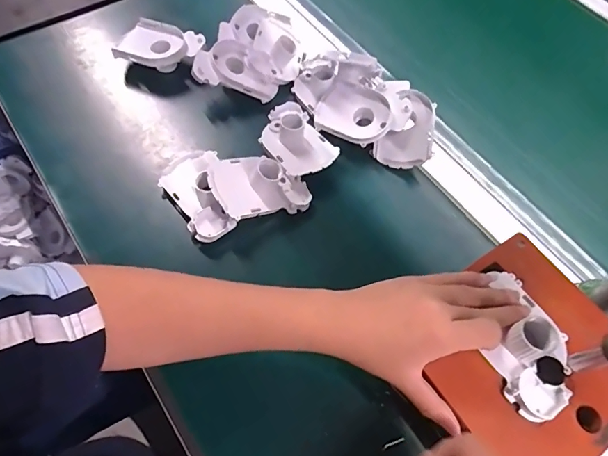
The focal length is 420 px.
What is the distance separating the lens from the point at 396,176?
0.48 m

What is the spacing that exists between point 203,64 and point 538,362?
0.43 meters

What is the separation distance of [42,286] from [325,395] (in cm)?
22.9

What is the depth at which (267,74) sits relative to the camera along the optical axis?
0.49 metres

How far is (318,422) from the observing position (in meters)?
0.35

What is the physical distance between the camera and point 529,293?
33.8 cm

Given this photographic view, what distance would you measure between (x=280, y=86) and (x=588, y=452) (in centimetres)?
44.9

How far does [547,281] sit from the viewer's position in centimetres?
34.2

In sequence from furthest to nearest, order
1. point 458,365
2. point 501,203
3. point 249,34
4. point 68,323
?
point 249,34
point 501,203
point 458,365
point 68,323

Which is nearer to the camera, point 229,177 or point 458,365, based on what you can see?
point 458,365

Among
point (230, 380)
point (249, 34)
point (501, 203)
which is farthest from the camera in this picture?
point (249, 34)

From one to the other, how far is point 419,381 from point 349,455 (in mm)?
98

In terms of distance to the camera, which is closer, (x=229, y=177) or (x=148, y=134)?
(x=229, y=177)

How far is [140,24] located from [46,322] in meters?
0.40

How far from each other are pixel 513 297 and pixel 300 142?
0.26 meters

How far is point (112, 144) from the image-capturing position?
463 millimetres

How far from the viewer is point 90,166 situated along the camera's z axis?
0.46 meters

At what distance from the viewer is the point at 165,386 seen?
0.32 m

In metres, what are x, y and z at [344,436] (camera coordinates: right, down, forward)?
(0.033, 0.170, 0.344)

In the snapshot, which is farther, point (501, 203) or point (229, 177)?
point (501, 203)

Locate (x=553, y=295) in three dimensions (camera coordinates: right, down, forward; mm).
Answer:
(200, 54, 338)

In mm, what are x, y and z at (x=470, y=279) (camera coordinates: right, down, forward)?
(130, 40, 328)

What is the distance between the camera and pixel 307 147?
18.25 inches
